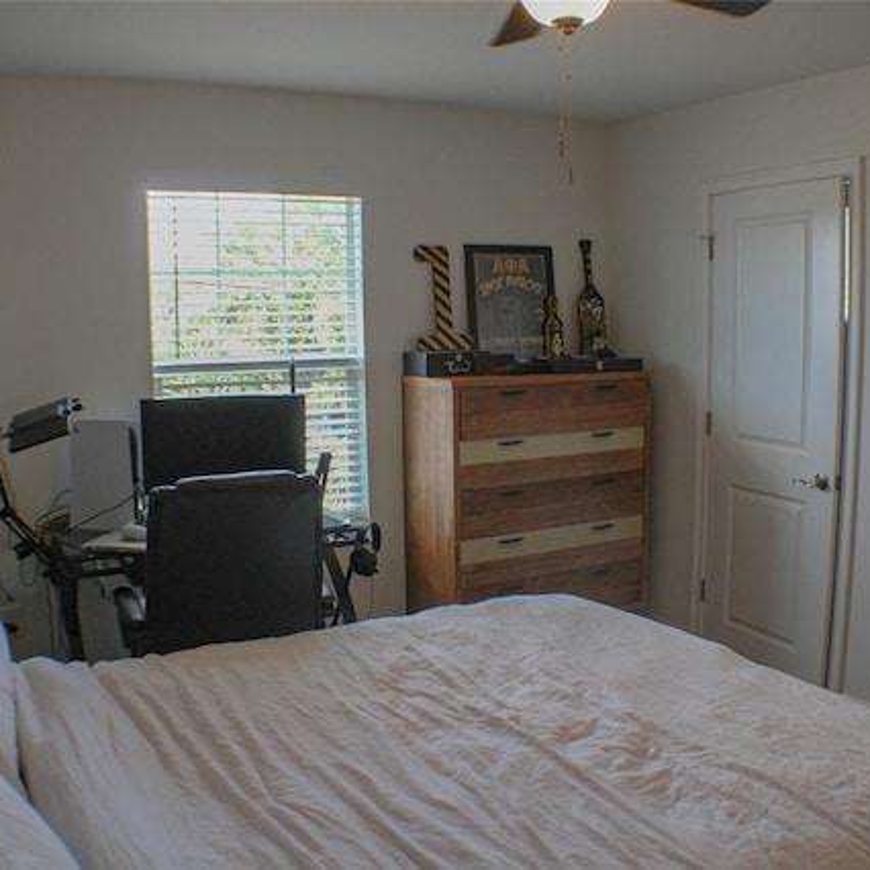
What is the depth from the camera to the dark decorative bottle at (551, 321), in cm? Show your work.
Opposite edges: (550, 292), (554, 357)
Real size parallel to the image plane ≈ 31.0 cm
Size in the image = sqrt((554 - 550)^2 + (357 - 292)^2) = 65 px
Focal length ≈ 910 px
Distance from the camera = focal length * real size / size in the image = 910 * 31.0 / 65 = 434.0 cm
